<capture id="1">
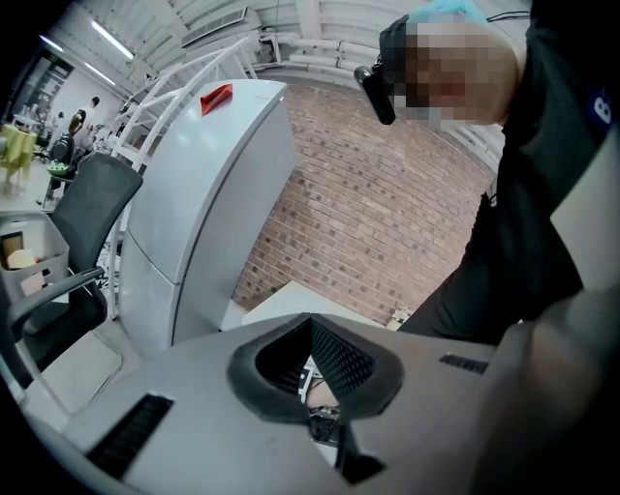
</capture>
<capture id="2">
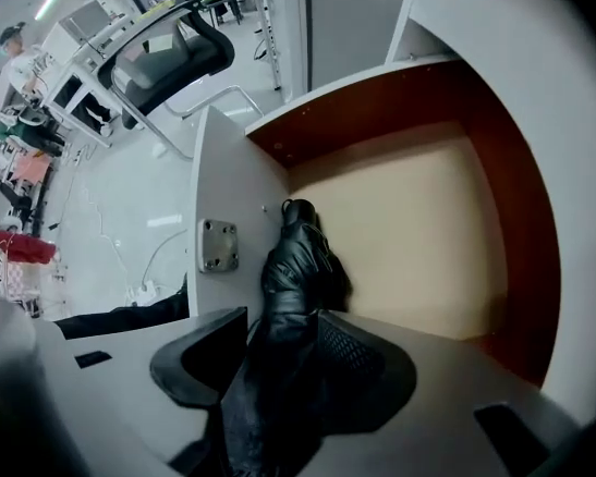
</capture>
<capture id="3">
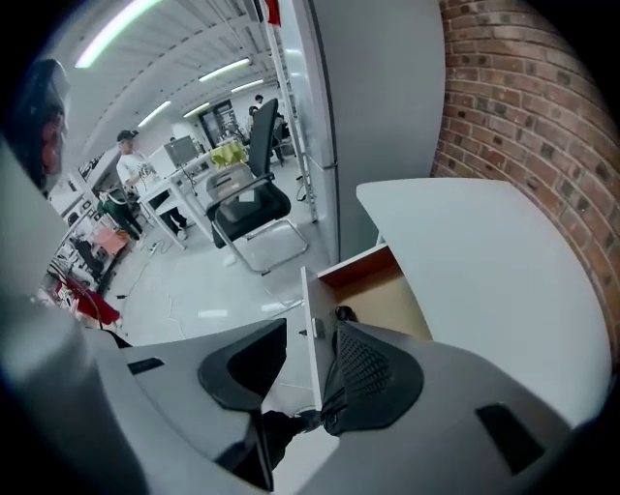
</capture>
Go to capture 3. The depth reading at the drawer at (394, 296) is 34.3 cm.
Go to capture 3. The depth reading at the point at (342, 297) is 42.0 cm.
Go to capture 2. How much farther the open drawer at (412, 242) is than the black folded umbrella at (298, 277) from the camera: 4.0 cm.
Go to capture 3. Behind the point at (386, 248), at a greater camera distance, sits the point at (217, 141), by 371.0 cm.
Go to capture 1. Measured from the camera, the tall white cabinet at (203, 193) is 39.9 cm away.
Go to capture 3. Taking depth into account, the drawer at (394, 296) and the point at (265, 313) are 81.1 cm apart.
